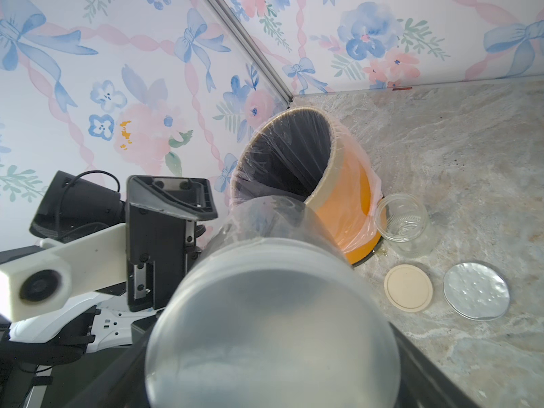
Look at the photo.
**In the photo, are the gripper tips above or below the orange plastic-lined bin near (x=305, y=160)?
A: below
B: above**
A

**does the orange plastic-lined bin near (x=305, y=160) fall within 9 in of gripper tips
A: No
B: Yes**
A

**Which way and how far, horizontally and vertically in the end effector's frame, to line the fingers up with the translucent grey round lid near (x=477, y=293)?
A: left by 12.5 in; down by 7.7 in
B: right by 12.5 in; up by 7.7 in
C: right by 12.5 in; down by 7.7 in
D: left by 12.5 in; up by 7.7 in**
C

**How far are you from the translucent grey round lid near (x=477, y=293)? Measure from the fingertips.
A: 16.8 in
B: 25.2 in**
A

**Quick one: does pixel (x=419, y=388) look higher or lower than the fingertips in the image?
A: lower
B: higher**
A

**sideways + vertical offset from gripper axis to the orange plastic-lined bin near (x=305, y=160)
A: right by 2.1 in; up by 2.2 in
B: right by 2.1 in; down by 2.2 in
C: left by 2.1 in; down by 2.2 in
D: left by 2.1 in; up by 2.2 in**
B

